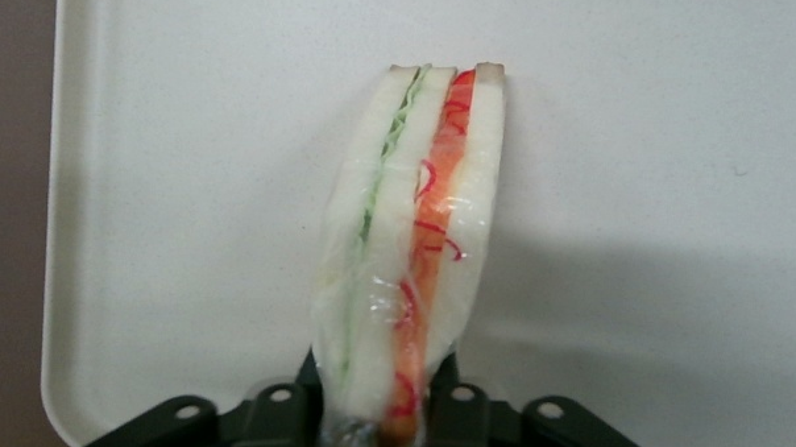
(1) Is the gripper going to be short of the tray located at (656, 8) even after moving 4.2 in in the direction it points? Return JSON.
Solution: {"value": false}
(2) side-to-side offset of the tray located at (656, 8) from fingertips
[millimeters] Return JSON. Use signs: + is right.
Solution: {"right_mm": 104}
